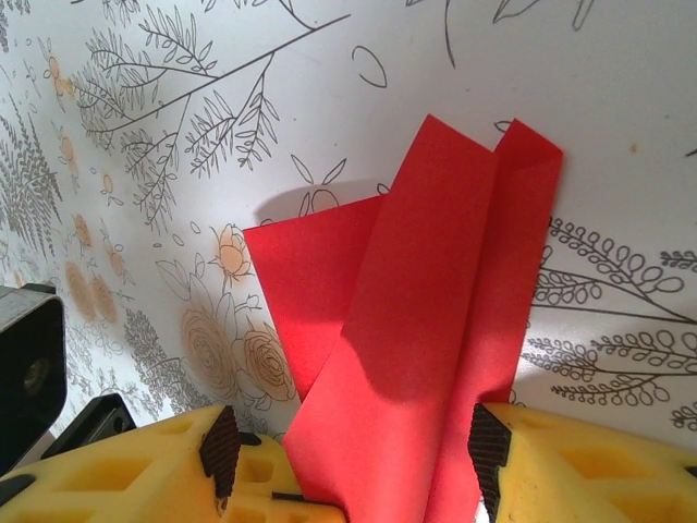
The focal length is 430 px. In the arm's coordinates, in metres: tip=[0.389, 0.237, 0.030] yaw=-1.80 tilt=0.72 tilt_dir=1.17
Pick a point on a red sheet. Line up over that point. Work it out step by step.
Red sheet: at (371, 452)
Going straight down, the gripper lands at: (375, 408)
Error right in the picture: about -0.002 m
Error up in the picture: about -0.015 m
Picture right, in the arm's axes = (cos(yaw), sin(yaw)) = (cos(-1.80), sin(-1.80)) = (-0.227, -0.974)
Picture up, in the arm's axes = (-sin(yaw), cos(yaw)) = (0.974, -0.227)
Move = error right * picture right + error up * picture up = -0.002 * (-0.227, -0.974) + (-0.015) * (0.974, -0.227) = (-0.014, 0.005) m
Goal = tip + move = (0.389, 0.237) + (-0.014, 0.005) = (0.375, 0.242) m
Distance to move = sqrt((-0.014)^2 + 0.005^2) = 0.015 m
Lined up to begin with (within 0.02 m)? 0.015 < 0.02, so yes
